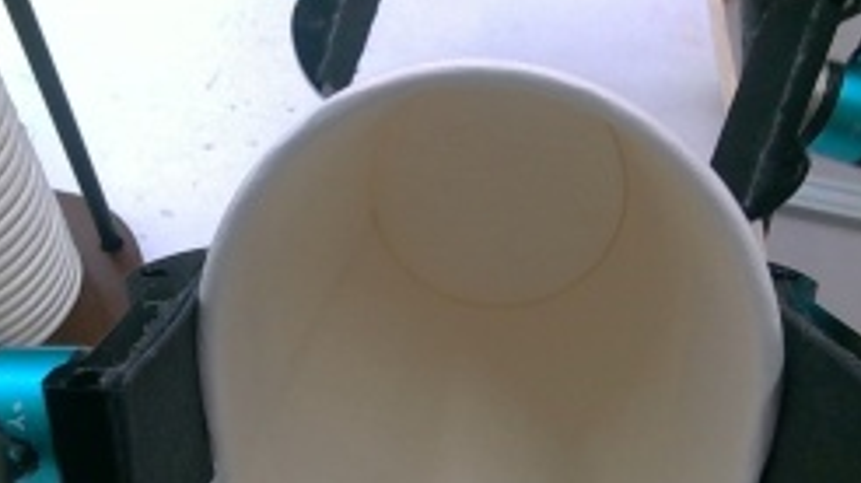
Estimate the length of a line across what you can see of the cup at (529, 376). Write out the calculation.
True span ≈ 6.4 cm
Endpoints: (204, 376), (778, 376)
Span in the image = 778 - 204 = 574 px
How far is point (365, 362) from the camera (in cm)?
12.5
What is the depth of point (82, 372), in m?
0.073
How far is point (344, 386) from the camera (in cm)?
11.8
